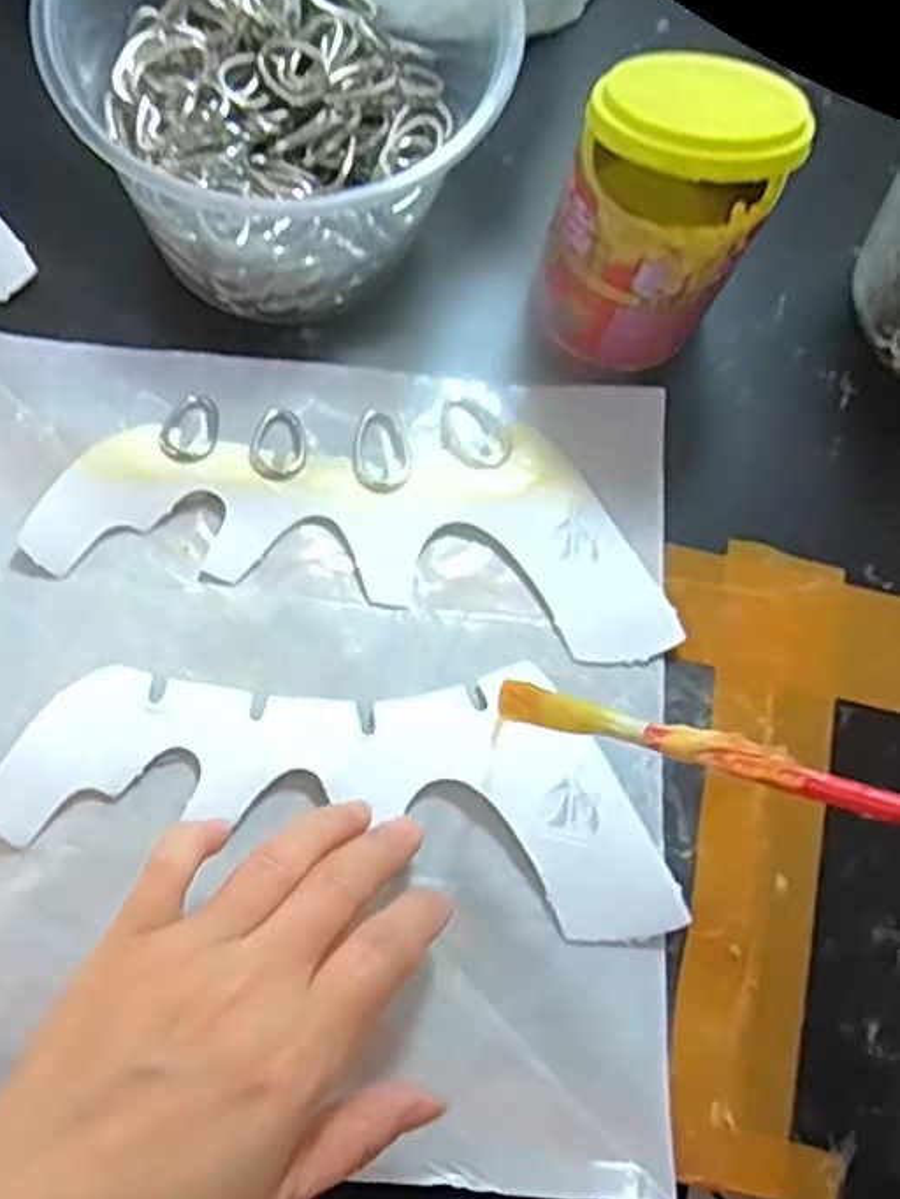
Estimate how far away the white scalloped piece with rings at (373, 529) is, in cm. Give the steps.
Edges: (22, 524), (684, 636)
Real span ≈ 23.5 cm
Span in pixels = √((684 − 22)² + (636 − 524)²) = 671 px
Focal length ≈ 980 px
Depth = focal length × real span / span in pixels = 980 × 23.5 / 671 = 34.3 cm
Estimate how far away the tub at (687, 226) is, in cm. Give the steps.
Edges: (752, 62), (563, 353)
Real span ≈ 11.7 cm
Span in pixels = √((752 − 563)² + (353 − 62)²) = 347 px
Depth = focal length × real span / span in pixels = 980 × 11.7 / 347 = 33.0 cm
